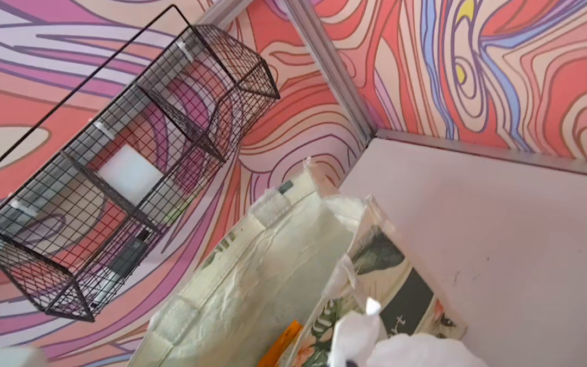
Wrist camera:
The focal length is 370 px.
how much farther the spot at pixel [397, 126] is than the spot at pixel [439, 156]:
12.1 cm
depth of the tote located at [243, 291]:
43.5 cm
measured depth of the spot at pixel [432, 303]:
40.7 cm
nearest to cam (the spot at pixel [5, 13]|the spot at pixel [573, 304]):
the spot at pixel [573, 304]
